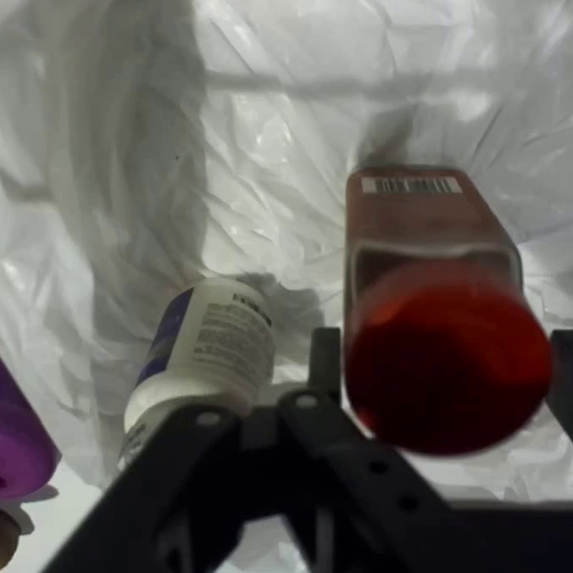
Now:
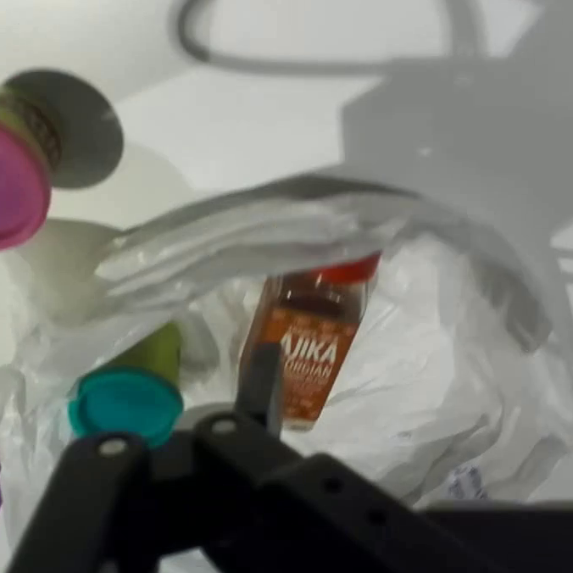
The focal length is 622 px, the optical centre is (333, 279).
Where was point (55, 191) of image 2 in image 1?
out of view
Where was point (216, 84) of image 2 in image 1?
out of view
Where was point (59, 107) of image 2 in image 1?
out of view
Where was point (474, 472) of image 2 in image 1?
out of view
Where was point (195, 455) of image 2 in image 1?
on the gripper
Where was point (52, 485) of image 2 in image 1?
on the gripper
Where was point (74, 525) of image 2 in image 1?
on the gripper
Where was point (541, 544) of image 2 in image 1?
on the gripper
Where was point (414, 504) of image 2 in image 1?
out of view
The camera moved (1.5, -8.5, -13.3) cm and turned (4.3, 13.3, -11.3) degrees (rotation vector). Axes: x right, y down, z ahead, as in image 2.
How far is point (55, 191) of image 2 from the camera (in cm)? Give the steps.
In image 1: out of view, so can't triangulate
Depth ≈ 28.0 cm
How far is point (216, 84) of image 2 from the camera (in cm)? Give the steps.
In image 1: out of view, so can't triangulate
Depth ≈ 25.9 cm
